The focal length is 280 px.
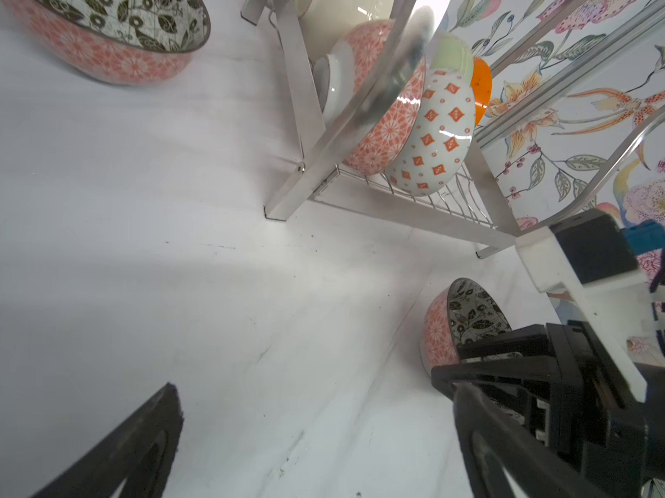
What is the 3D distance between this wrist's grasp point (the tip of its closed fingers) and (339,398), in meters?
0.123

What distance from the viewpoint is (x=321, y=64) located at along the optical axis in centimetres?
21.9

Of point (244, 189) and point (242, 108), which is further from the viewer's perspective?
point (242, 108)

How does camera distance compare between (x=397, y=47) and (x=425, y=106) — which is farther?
(x=425, y=106)

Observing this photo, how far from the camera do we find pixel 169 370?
0.483 ft

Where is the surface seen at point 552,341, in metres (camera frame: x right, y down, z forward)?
(0.146, 0.057, 0.196)

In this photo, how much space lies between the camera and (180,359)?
15.2cm

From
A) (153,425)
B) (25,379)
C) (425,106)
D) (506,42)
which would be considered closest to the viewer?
(153,425)

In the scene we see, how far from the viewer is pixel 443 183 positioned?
0.271m

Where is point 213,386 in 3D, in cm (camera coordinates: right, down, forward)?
(-6.8, 7.3, 15.8)

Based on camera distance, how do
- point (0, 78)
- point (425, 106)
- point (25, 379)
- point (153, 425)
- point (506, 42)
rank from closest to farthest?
point (153, 425)
point (25, 379)
point (0, 78)
point (425, 106)
point (506, 42)

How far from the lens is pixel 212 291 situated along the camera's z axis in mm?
177

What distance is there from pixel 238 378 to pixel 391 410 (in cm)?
13.2

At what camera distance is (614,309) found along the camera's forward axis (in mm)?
163

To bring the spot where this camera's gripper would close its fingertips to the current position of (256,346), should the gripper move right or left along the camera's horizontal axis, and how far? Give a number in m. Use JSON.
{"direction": "left", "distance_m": 0.045}

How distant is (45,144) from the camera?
149mm

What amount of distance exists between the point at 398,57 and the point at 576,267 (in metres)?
0.144

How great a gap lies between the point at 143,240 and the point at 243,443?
12.5 centimetres

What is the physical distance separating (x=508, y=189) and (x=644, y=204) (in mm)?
244

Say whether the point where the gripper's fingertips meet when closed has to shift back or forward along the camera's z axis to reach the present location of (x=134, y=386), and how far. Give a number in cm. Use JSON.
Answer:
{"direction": "forward", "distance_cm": 4.1}

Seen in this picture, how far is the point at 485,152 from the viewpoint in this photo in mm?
813

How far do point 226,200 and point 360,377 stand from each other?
16.6 cm

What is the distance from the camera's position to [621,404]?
0.496ft

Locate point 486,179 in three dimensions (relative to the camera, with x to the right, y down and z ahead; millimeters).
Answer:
(249, -107, 467)

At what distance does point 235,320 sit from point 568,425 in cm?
20.3

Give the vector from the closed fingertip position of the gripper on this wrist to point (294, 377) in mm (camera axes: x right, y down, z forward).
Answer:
(-21, 32, 95)
